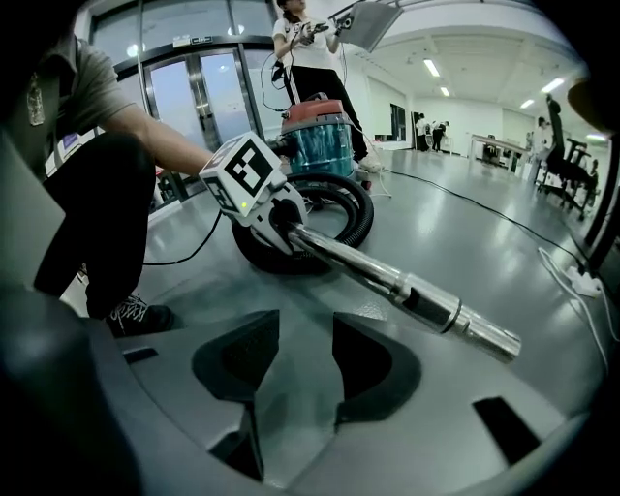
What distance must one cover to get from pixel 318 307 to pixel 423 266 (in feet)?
0.841

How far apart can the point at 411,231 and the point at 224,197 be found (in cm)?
47.7

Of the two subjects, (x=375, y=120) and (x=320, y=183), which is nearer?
(x=320, y=183)

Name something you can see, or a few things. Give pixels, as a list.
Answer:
- wand [387, 275]

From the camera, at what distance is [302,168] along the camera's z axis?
22.93 inches

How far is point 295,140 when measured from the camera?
20.56 inches

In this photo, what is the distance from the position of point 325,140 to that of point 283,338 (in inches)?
24.94

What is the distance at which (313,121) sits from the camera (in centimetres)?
45.3

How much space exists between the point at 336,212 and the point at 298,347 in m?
0.470

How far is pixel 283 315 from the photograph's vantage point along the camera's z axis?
26.7 cm

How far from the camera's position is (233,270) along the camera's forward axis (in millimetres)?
404

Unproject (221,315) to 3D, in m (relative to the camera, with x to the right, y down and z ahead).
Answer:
(-0.192, 0.165, 0.285)

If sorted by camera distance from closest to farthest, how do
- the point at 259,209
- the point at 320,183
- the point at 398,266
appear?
1. the point at 259,209
2. the point at 398,266
3. the point at 320,183

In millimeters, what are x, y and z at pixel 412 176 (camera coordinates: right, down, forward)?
(702, -436, 796)

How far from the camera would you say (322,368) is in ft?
0.589

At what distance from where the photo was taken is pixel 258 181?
169 mm

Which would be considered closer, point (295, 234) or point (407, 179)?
point (295, 234)

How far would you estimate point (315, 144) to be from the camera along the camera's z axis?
0.510m
